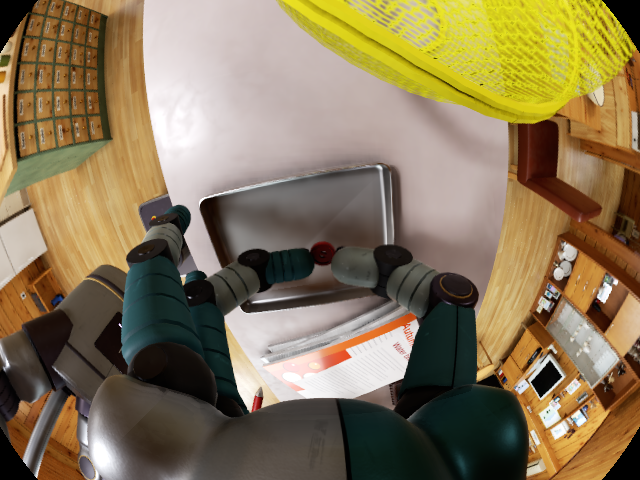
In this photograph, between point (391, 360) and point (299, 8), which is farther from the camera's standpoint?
point (391, 360)

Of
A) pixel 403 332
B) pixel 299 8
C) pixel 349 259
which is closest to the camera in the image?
pixel 299 8

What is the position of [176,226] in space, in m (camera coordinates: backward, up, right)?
(-0.144, 0.010, -0.108)

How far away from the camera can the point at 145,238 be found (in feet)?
0.375

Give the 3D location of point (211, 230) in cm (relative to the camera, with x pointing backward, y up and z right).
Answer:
(-22.8, 1.1, -12.1)

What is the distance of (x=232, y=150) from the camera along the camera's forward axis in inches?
8.14

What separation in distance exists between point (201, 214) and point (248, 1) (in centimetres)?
24.7

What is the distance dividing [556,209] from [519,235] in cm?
78.0

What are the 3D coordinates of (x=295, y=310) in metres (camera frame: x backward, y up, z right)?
(-0.302, -0.099, -0.034)

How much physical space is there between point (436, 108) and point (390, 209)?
0.428 ft

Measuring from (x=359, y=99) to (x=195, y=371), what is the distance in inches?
9.47

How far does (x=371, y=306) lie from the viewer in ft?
1.009

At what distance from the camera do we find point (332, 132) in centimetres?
20.6

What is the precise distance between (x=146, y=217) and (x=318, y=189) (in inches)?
52.73

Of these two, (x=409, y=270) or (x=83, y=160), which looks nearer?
(x=409, y=270)

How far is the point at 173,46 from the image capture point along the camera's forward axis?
0.143 m

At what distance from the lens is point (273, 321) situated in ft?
1.018

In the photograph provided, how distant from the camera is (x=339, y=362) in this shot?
321mm

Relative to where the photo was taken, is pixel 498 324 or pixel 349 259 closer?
pixel 349 259

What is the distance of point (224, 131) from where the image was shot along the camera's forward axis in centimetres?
19.7

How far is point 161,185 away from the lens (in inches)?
49.28

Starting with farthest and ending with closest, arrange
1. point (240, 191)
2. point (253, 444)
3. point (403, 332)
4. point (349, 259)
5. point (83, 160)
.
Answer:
1. point (83, 160)
2. point (403, 332)
3. point (240, 191)
4. point (349, 259)
5. point (253, 444)

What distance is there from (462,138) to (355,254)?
7.86 inches
